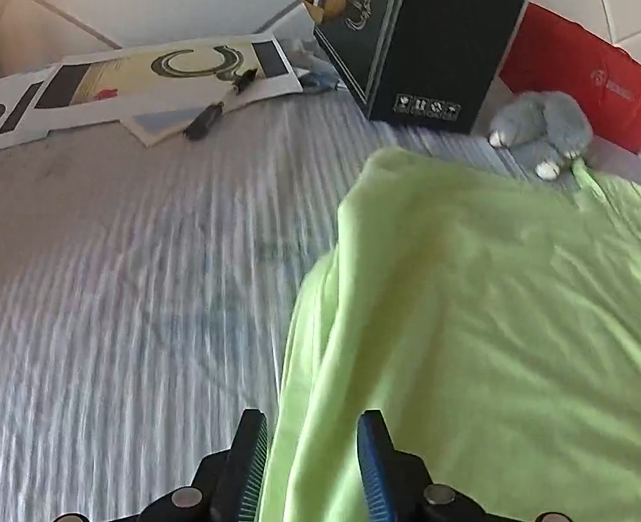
Can you tell if the lime green T-shirt seen at 506,334 is more than 20 inches away from the camera? Answer yes or no. no
what is distance of the black box seen at 416,25 to the camera
Tell me briefly. 10.9 inches, roughly.
Depth-wise, the spot at 371,214 or the grey plush toy seen at 545,131: which comes first? Tell me briefly. The closer one is the spot at 371,214.
Tell me the distance from the viewpoint to the spot at 519,141. Tell me briefly. Depth: 14.2 inches.
Of the spot at 334,501 and the white ribbed bed cover seen at 56,302, which one is farther from the camera? Tell me briefly. The white ribbed bed cover seen at 56,302, by depth.
Quick one: depth of the spot at 24,320? Tell me briefly. Roughly 7.6 inches from the viewpoint.
Do you think the spot at 321,435 or the spot at 445,50 is closer to the camera? Tell me briefly. Looks like the spot at 321,435.
